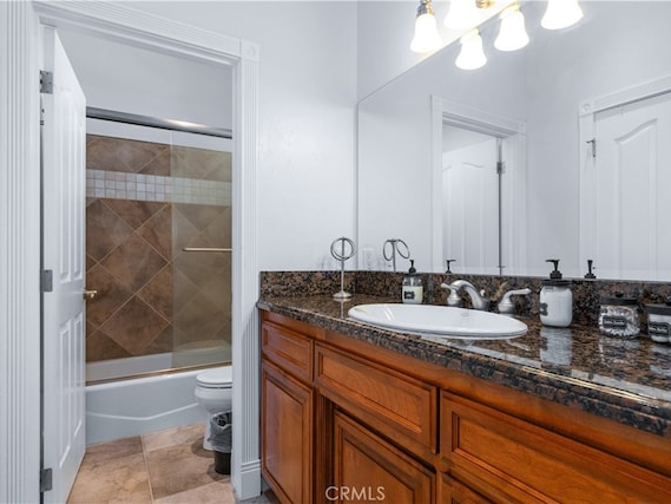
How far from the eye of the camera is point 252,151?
5.90 feet

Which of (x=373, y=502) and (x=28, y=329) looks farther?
(x=28, y=329)

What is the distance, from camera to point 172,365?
2.96 metres

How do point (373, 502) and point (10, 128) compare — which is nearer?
point (373, 502)

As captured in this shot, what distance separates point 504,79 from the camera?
1.38 m

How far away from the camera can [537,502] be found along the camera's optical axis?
60 cm

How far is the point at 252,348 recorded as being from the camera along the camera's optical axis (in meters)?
1.79

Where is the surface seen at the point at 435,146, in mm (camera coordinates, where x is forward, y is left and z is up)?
(1697, -428, 447)

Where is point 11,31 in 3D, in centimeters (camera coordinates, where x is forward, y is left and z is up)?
(140, 110, 75)

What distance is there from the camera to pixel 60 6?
147 cm

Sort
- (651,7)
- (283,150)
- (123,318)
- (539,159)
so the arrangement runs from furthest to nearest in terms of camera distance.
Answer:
(123,318), (283,150), (539,159), (651,7)

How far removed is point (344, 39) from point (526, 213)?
1.39 meters

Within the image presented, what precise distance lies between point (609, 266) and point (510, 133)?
548mm

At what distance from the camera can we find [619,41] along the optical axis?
1.05 metres

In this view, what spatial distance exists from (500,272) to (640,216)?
1.52 feet

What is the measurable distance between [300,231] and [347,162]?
465 mm

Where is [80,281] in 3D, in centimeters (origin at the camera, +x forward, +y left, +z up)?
(198, 123, -14)

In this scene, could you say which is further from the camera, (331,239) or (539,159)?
(331,239)

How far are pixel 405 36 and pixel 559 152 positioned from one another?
0.99 meters

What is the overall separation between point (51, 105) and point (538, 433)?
73.4 inches

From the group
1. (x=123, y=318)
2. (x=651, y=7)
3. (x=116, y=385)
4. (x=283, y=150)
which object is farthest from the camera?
(x=123, y=318)

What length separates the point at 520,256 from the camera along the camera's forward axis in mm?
1318

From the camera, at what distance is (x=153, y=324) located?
3.00m
